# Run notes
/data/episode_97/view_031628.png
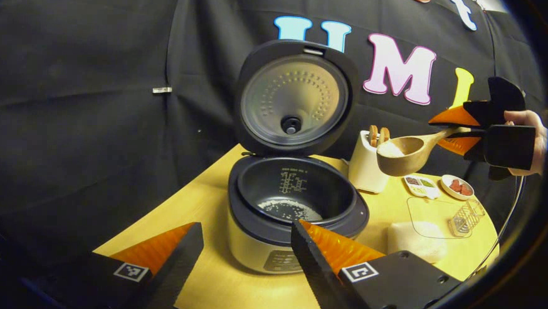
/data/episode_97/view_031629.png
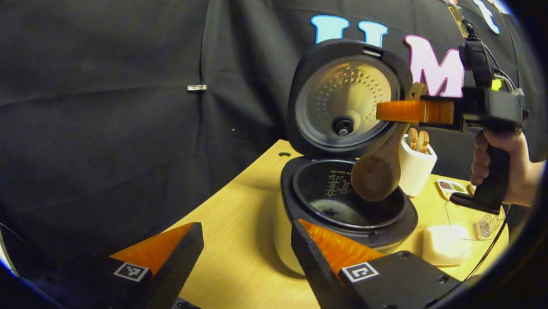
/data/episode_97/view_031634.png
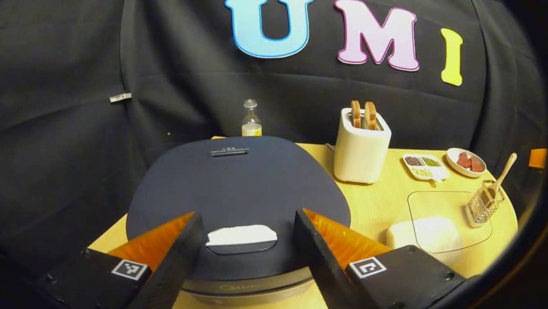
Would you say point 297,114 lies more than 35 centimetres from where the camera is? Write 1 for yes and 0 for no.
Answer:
1
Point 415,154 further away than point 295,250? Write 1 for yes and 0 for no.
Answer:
1
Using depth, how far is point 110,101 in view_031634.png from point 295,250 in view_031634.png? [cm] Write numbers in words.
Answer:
Ninety-two centimetres
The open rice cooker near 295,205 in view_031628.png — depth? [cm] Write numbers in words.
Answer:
Forty-four centimetres
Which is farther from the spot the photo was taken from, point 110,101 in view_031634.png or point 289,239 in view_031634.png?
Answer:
Point 110,101 in view_031634.png
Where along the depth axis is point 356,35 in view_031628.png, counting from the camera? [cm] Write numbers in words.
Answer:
Sixty-seven centimetres
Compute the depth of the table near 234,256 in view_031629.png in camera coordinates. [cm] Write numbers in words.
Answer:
Thirty-three centimetres
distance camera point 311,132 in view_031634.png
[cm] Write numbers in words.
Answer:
Seventy-six centimetres
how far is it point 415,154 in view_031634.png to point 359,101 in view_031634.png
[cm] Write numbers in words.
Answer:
Thirty-two centimetres
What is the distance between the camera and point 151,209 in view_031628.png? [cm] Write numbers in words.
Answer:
Ninety-two centimetres
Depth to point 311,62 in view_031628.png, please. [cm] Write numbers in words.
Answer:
Thirty centimetres
